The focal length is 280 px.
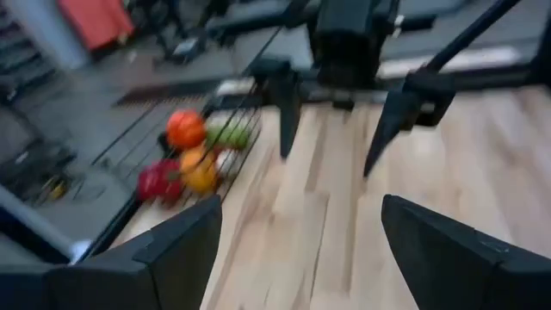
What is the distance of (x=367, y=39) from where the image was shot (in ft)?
0.711

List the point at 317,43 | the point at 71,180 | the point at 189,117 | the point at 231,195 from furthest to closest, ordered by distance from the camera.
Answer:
the point at 71,180, the point at 189,117, the point at 231,195, the point at 317,43

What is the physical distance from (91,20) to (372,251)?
6.406 metres

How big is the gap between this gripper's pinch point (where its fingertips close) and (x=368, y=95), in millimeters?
189

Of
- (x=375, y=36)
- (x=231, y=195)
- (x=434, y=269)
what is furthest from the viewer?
(x=231, y=195)

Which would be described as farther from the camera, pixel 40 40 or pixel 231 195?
pixel 40 40

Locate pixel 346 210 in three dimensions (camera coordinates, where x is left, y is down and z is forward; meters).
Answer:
(-0.102, 0.079, 0.413)

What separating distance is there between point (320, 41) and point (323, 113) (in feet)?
1.292

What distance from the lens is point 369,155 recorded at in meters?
0.240

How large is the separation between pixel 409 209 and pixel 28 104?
17.062ft

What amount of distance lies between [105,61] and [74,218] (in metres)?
4.353

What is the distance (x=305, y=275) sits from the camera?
35.2 centimetres

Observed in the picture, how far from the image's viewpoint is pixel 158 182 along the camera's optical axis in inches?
19.10

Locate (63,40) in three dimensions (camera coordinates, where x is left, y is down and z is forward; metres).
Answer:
(3.898, -2.118, 5.006)

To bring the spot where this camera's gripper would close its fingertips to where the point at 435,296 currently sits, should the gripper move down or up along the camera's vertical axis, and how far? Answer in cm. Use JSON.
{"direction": "down", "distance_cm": 1.9}

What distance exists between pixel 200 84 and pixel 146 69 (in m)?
1.615

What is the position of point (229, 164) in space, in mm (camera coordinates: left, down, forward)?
(90, 12, 518)

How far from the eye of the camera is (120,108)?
3.368 metres

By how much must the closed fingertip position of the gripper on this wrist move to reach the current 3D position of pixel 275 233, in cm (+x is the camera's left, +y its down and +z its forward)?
(1.4, 9.4, 30.3)

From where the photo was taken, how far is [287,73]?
27.4 cm

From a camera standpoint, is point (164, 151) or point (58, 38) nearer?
point (164, 151)

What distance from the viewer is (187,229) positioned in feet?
0.248

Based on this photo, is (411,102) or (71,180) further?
(71,180)

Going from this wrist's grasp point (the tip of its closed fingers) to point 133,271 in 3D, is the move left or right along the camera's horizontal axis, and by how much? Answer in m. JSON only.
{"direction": "left", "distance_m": 0.038}

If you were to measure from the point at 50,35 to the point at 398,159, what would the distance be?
6489 mm

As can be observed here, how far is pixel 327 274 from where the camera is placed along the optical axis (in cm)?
34.6

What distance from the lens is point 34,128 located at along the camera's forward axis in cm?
288.3
